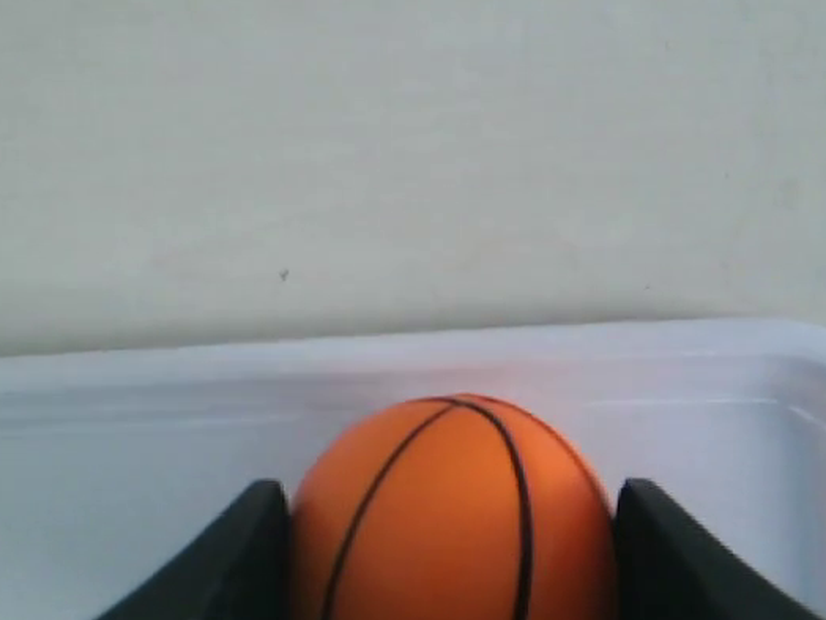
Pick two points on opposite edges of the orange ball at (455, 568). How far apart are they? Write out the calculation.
Real size ≈ 4.5 cm
Endpoints: (292, 568), (613, 568)
Apparent size = 613 - 292 = 321 px
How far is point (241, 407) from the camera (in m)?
0.16
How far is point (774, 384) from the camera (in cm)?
14.9
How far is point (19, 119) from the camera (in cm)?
16.7
